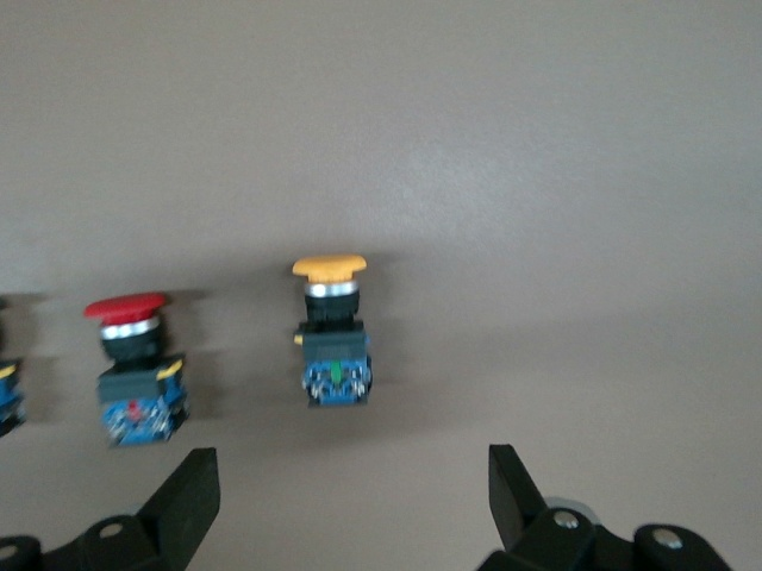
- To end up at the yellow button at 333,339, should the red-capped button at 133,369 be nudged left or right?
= right
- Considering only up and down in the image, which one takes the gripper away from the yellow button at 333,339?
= down
